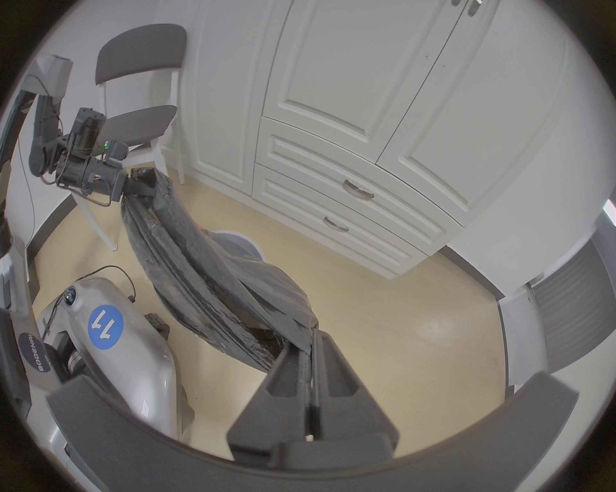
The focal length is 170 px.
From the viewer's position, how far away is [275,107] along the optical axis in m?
0.421

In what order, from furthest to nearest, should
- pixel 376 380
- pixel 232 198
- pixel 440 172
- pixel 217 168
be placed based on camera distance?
pixel 232 198
pixel 217 168
pixel 376 380
pixel 440 172

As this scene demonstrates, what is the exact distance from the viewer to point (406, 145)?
1.235ft

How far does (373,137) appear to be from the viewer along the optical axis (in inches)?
15.65

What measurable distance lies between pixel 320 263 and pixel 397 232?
0.347 m

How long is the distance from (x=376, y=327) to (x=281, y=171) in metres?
0.734

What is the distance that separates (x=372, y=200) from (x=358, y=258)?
1.026 ft

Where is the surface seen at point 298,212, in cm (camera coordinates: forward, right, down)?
(70.1, -3.8, -14.4)

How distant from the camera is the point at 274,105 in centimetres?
41.7

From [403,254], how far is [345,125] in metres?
0.535

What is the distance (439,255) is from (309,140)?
4.282 feet

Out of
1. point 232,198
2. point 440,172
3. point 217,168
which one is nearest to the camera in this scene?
point 440,172

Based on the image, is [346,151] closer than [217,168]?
Yes

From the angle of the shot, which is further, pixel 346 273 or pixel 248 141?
pixel 346 273

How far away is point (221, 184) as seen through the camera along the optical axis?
0.750m

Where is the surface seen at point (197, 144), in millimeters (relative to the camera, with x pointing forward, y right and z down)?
(613, -516, -477)

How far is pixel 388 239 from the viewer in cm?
62.1

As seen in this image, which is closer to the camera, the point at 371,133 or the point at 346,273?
the point at 371,133

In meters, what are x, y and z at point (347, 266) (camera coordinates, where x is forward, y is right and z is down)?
(0.775, 0.189, 0.095)

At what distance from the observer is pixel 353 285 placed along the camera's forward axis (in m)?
0.725

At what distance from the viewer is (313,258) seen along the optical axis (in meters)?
0.740

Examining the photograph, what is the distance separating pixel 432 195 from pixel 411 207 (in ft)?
0.257

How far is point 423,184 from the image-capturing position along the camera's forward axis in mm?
428
